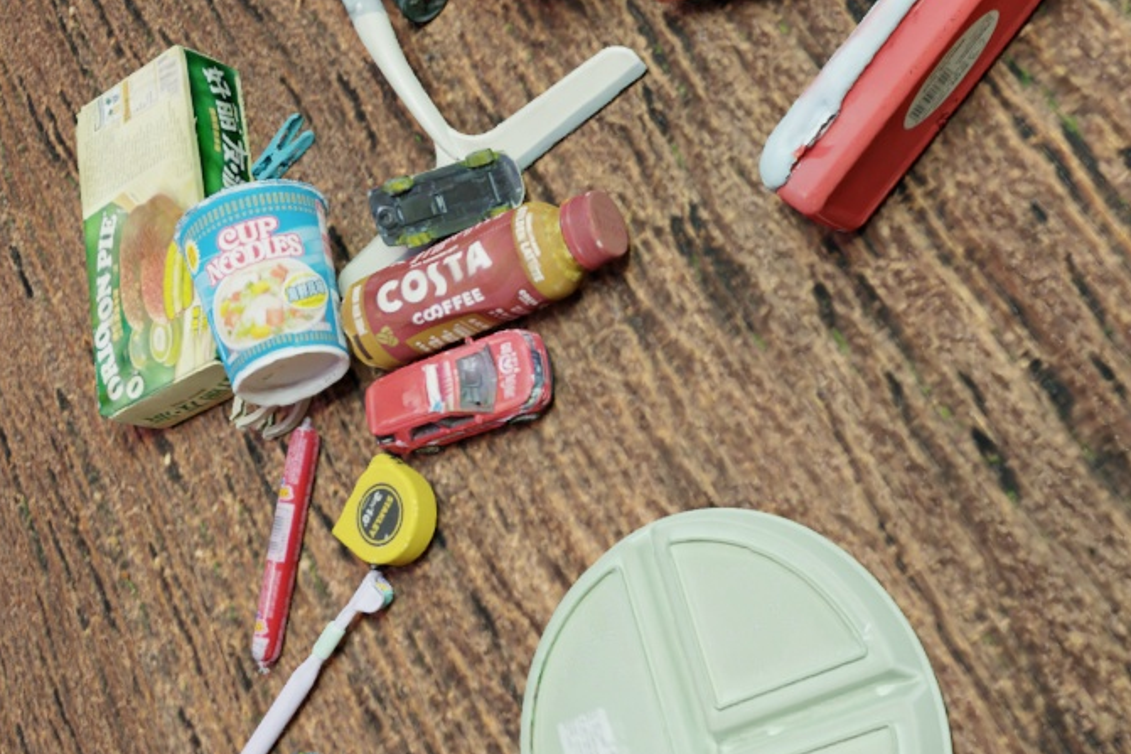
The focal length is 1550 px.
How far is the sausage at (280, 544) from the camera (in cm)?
94.7
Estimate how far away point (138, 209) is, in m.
1.02
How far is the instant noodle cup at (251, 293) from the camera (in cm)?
92.9
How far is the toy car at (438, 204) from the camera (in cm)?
90.4
